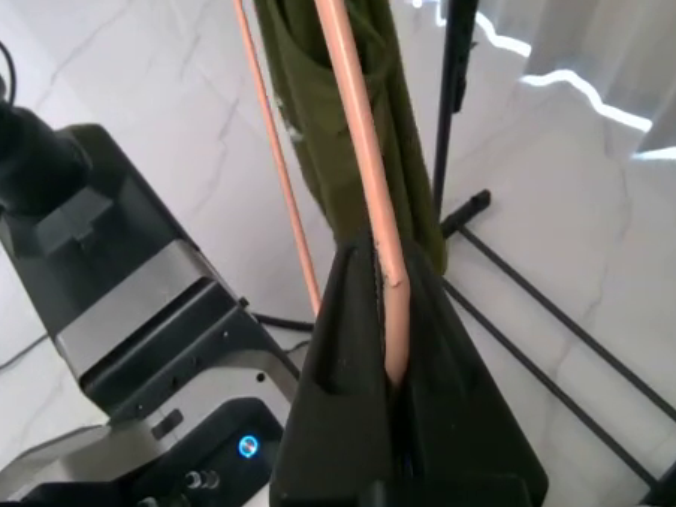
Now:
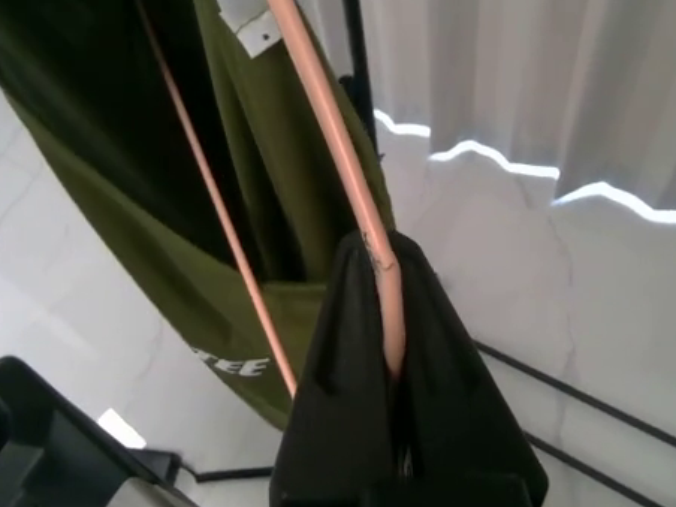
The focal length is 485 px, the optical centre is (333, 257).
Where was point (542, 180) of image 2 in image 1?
[630, 129]
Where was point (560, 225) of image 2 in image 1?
[631, 180]
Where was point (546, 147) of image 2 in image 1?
[646, 98]
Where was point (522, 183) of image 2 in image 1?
[608, 127]
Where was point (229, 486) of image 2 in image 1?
hidden
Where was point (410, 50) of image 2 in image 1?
out of view
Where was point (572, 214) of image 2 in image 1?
[649, 172]
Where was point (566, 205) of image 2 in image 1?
[646, 162]
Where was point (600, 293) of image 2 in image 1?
[646, 256]
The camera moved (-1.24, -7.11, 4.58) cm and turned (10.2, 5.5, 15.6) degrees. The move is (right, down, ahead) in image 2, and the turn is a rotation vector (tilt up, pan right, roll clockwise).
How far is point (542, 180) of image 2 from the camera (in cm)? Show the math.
Same point in image 1: (630, 129)
Lens distortion: small
With the camera's turn undone = (630, 129) rotated by (-10.2, -5.5, -15.6) degrees = (530, 159)
Shift in y = 159 − 180 = -21 px
Pixels from centre = 159 − 257 = -98 px
Depth = (focal length × move down − pixels from centre × move ahead) / shift = (485 × (-7.11) − (-98) × 4.58) / (-21) = (-3448.35 − (-448.84)) / (-21) = -2999.51 / (-21) = 142.8 cm
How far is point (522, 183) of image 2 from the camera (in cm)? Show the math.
Same point in image 1: (608, 127)
Lens distortion: small
With the camera's turn undone = (608, 127) rotated by (-10.2, -5.5, -15.6) degrees = (511, 162)
Shift in y = 162 − 183 = -21 px
Pixels from centre = 162 − 257 = -95 px
Depth = (focal length × move down − pixels from centre × move ahead) / shift = (485 × (-7.11) − (-95) × 4.58) / (-21) = (-3448.35 − (-435.1)) / (-21) = -3013.25 / (-21) = 143.5 cm
